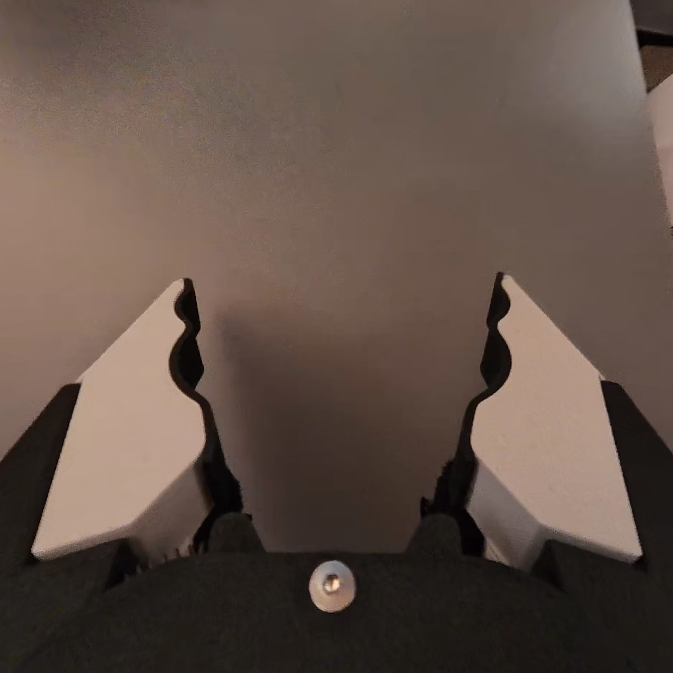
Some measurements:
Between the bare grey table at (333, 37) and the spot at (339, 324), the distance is 14.2 centimetres.
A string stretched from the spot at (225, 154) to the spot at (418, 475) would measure 16.6 centimetres.
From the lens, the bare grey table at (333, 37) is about 18.7 centimetres away.
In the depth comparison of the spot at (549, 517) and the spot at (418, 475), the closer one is the spot at (549, 517).
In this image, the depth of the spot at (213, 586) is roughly 5.3 centimetres.
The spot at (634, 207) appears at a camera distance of 19.8 centimetres.
